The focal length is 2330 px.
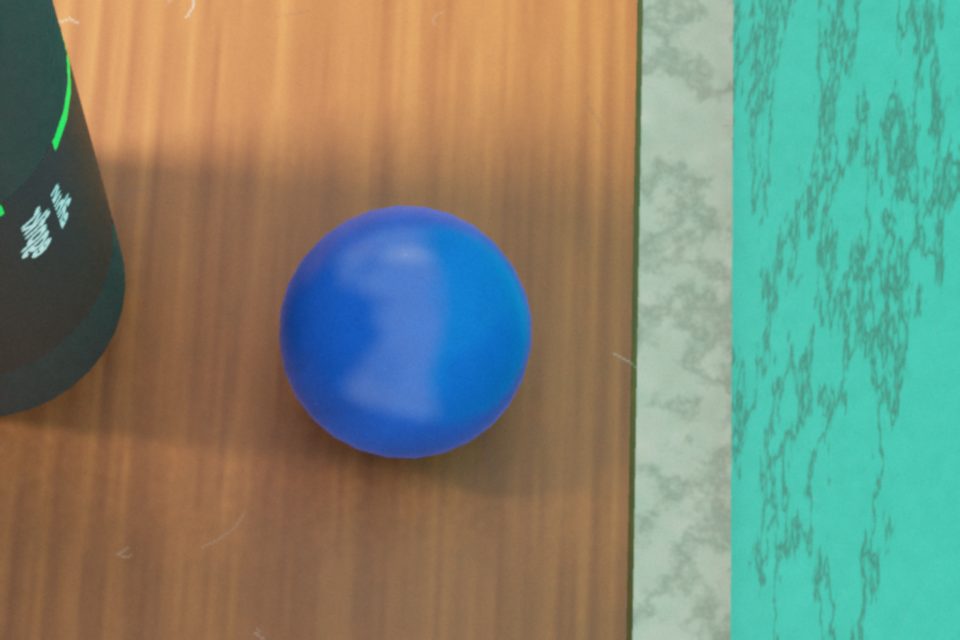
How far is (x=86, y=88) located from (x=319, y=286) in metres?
0.117

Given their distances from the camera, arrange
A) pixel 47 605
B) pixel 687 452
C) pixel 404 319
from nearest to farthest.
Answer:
pixel 404 319
pixel 47 605
pixel 687 452

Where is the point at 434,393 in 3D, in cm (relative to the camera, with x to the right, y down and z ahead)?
(-1.1, 1.9, 58.7)

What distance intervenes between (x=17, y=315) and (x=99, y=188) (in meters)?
0.038

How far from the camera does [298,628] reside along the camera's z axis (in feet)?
2.052

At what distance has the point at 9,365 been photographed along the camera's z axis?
1.951 ft

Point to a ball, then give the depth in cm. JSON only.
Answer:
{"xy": [405, 332], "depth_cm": 58.2}

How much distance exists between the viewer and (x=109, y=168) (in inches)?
25.95

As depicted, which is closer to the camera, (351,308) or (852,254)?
(351,308)

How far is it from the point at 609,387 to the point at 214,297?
0.371ft

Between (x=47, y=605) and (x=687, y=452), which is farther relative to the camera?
(x=687, y=452)

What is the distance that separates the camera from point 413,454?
606 mm

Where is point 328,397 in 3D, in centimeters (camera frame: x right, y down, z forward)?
(-3.9, 2.0, 59.4)

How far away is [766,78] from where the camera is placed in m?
1.379

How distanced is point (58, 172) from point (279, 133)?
15.4 centimetres

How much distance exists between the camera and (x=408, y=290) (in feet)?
1.917

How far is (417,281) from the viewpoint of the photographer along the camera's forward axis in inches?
23.05

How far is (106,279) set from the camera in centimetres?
61.0
